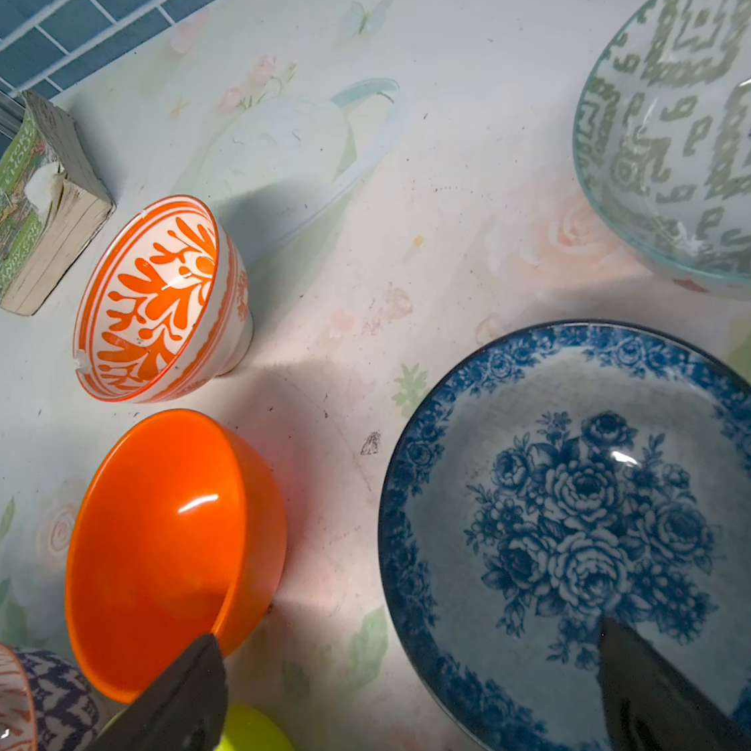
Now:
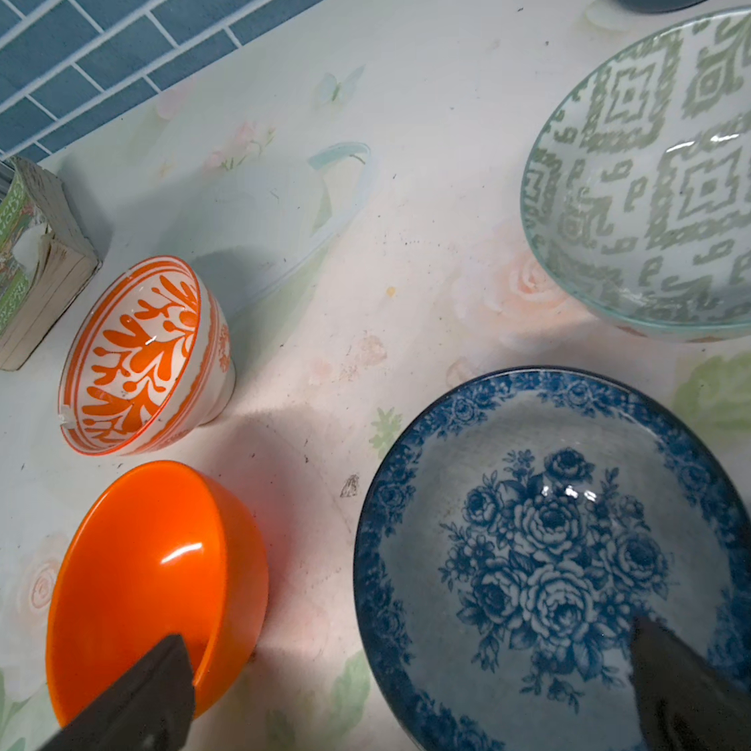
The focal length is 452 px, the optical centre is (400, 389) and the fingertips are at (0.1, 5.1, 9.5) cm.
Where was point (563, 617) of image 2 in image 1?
[593, 586]
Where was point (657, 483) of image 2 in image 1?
[710, 451]
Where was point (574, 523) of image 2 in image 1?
[610, 490]
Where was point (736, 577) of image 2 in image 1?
out of view
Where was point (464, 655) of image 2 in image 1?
[488, 619]
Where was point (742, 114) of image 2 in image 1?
out of view
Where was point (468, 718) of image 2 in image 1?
[494, 683]
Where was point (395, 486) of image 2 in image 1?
[423, 443]
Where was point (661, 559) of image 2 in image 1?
[706, 532]
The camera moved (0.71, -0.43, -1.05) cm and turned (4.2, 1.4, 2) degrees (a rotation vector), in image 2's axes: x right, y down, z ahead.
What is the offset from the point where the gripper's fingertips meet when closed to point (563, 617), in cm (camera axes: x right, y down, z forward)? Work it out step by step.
Same point in image 1: (593, 586)
Lens distortion: small
With the camera's turn undone = (593, 586) rotated by (-4.2, -1.4, -2) degrees = (594, 618)
Shift in x = 594 - 563 = 31 px
Pixels from centre = 594 - 400 = 194 px
Depth = (focal length * move right - pixels from centre * move ahead) / shift = (452 * 0.71 - 194 * (-1.05)) / 31 = (320.92 - (-203.7)) / 31 = 524.62 / 31 = 16.9 cm
Right of the camera ~ 6.1 cm
Down from the camera ~ 7.9 cm
From the fingertips = (right, down, depth) - fingertips = (6.1, 7.9, 16.9) - (0.1, 5.1, 9.5) = (6.0, 2.8, 7.4) cm
Between the fingers? no
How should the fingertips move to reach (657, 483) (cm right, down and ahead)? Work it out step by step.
Same point in image 1: (710, 451)
Lens distortion: small
With the camera's turn undone = (710, 451) rotated by (-4.2, -1.4, -2) degrees = (700, 473)
Shift in x = 700 - 657 = 43 px
Pixels from centre = 700 - 400 = 300 px
Depth = (focal length * move right - pixels from centre * move ahead) / shift = (452 * 0.71 - 300 * (-1.05)) / 43 = (320.92 - (-315)) / 43 = 635.92 / 43 = 14.8 cm
Right of the camera ~ 8.4 cm
Down from the camera ~ 2.9 cm
From the fingertips = (right, down, depth) - fingertips = (8.4, 2.9, 14.8) - (0.1, 5.1, 9.5) = (8.3, -2.2, 5.3) cm
Between the fingers? no
